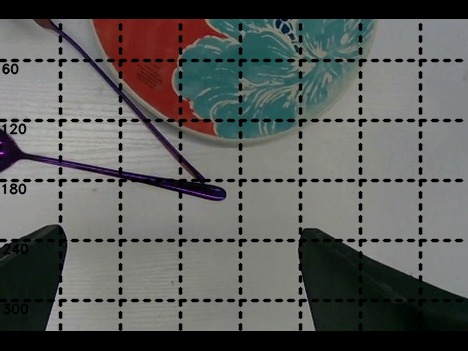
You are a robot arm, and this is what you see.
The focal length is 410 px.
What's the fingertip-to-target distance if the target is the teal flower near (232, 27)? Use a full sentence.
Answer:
The distance separating the teal flower near (232, 27) from the fingertips is 20.7 centimetres.
